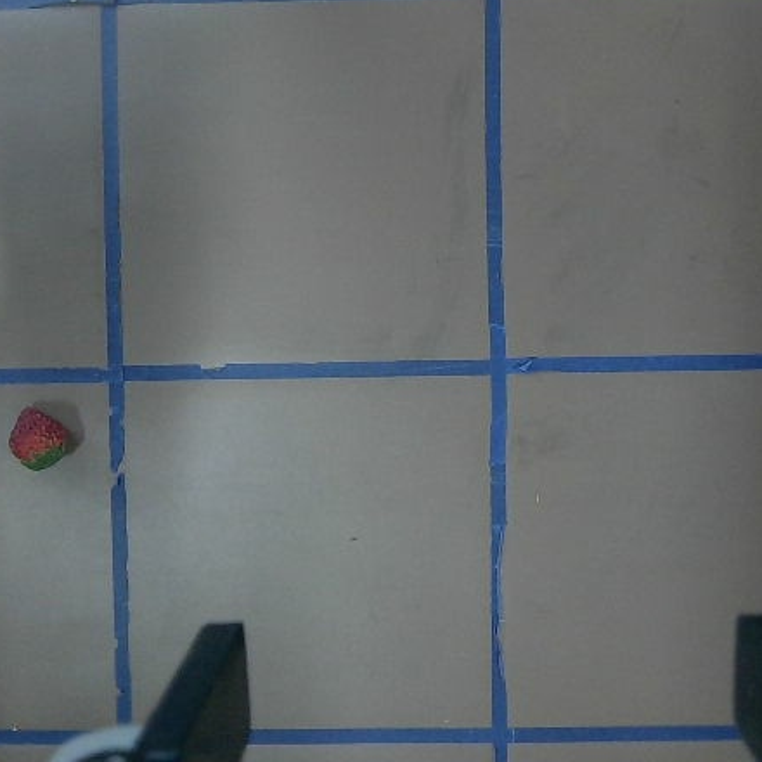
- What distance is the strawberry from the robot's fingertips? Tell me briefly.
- The gap from the gripper tips to the strawberry is around 408 mm.
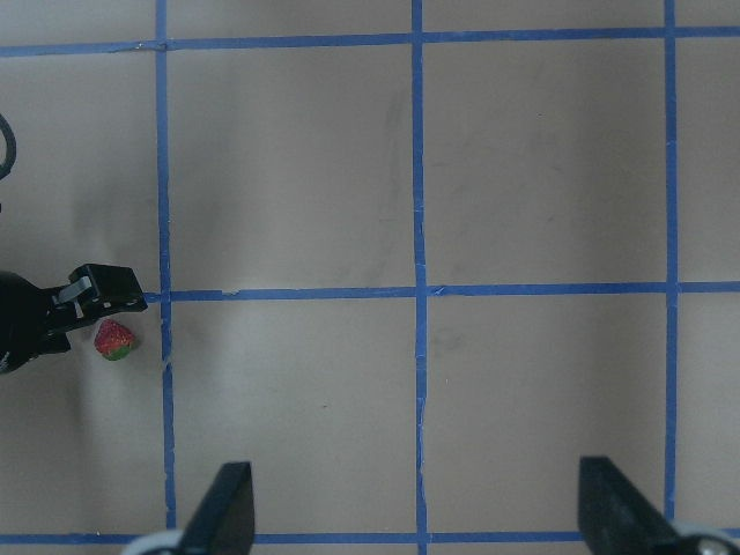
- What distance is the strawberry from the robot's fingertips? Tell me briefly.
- The gap from the gripper tips to the strawberry is around 407 mm.
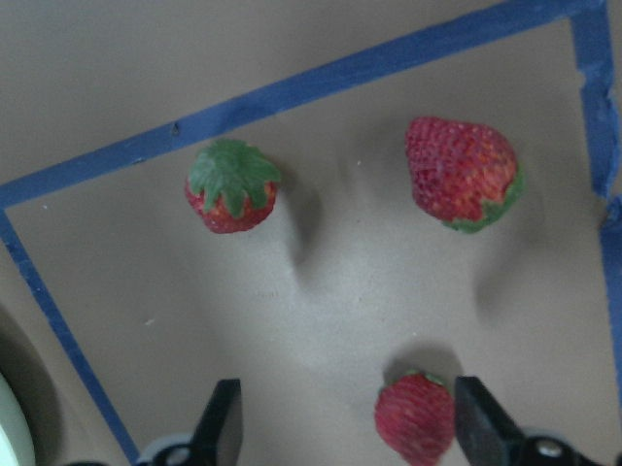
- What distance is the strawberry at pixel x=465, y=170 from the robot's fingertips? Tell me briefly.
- The gap from the gripper tips to the strawberry at pixel x=465, y=170 is around 89 mm.
